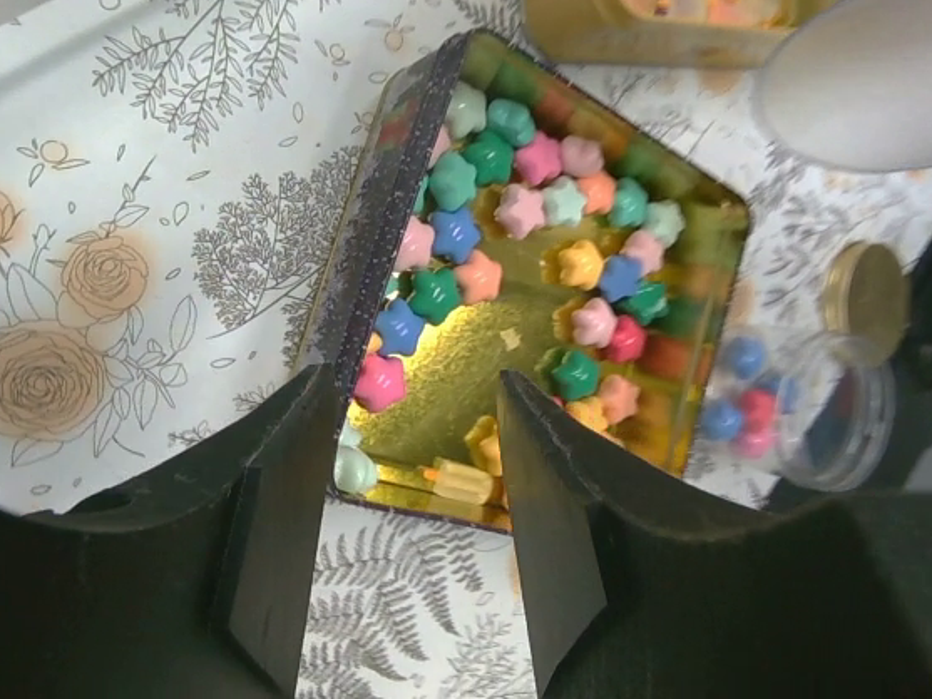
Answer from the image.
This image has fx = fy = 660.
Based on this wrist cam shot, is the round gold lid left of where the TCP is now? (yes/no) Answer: No
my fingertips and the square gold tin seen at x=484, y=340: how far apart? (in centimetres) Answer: 14.8 centimeters
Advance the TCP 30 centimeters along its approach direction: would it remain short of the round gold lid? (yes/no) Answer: No
